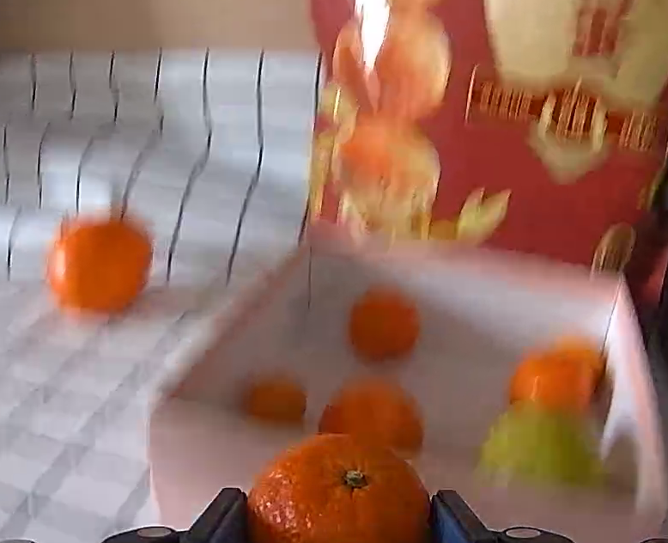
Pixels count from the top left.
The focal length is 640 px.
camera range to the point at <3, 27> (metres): 0.53
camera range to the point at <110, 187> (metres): 0.48
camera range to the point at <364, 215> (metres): 0.42
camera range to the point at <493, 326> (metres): 0.37
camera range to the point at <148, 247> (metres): 0.43
